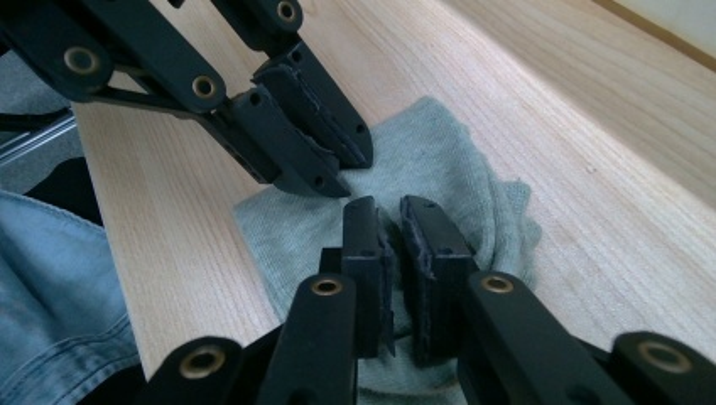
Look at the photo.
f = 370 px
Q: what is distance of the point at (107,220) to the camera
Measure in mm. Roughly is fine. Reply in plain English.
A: Roughly 149 millimeters.
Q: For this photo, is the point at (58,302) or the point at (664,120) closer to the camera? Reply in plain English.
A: The point at (664,120) is closer.
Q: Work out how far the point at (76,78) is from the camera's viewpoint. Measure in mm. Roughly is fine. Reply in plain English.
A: The depth is 68 millimeters.
